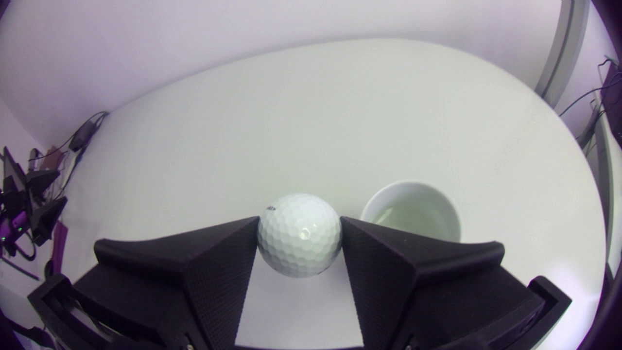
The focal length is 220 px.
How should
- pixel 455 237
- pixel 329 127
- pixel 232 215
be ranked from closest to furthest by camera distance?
pixel 455 237, pixel 232 215, pixel 329 127

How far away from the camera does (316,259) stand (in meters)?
0.115

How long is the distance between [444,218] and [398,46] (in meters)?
0.427

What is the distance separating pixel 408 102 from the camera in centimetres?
32.6

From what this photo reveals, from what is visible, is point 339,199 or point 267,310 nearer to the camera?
point 267,310

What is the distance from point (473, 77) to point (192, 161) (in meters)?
0.574

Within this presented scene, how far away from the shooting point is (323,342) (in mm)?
182

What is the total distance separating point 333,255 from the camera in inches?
4.77

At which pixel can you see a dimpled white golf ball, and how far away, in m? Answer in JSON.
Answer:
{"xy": [299, 238], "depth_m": 0.114}

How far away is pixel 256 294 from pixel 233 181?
0.170 metres

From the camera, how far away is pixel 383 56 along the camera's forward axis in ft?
1.336

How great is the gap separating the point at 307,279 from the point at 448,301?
21.0 centimetres

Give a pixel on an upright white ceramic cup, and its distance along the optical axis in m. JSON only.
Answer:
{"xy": [410, 183], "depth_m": 0.157}

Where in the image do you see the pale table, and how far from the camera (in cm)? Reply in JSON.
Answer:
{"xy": [243, 122], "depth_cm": 39.2}

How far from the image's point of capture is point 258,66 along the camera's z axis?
1.618ft

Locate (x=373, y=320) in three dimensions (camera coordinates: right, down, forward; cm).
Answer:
(3.1, 6.7, 7.4)

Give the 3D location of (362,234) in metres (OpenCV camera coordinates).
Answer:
(0.027, 0.032, 0.095)

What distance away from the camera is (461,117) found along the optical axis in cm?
28.5

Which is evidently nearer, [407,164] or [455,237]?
[455,237]

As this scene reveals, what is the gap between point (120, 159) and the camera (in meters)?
0.470
